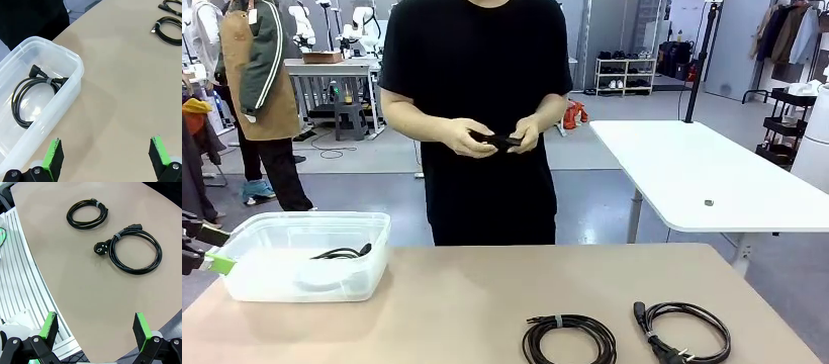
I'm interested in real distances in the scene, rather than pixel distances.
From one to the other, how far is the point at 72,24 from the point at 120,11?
0.712 feet

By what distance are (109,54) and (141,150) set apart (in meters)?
0.307

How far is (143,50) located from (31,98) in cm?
38.5

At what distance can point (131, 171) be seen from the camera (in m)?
0.323

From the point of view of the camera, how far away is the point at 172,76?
17.21 inches

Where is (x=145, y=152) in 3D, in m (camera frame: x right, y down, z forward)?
(0.129, 0.147, 0.341)

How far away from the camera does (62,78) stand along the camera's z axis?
1.386 ft

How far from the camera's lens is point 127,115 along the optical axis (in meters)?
0.391

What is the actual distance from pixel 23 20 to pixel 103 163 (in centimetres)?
54.0

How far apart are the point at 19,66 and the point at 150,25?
1.640ft

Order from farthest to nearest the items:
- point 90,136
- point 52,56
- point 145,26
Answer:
point 145,26 → point 52,56 → point 90,136

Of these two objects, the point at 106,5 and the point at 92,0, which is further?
the point at 92,0

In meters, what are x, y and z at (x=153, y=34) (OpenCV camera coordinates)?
(0.229, -0.214, 0.532)

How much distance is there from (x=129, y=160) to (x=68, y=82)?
228 millimetres

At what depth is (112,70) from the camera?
0.464m

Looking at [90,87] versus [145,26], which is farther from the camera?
[145,26]

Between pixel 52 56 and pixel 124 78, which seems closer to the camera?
pixel 52 56

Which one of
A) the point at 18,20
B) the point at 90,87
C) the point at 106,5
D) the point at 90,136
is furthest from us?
the point at 106,5

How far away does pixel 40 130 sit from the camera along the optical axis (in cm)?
32.3

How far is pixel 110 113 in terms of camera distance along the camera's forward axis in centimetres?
40.0

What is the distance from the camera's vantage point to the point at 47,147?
1.196 feet

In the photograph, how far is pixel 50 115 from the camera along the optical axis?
31.7 centimetres

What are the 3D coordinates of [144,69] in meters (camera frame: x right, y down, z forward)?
(0.159, -0.065, 0.456)
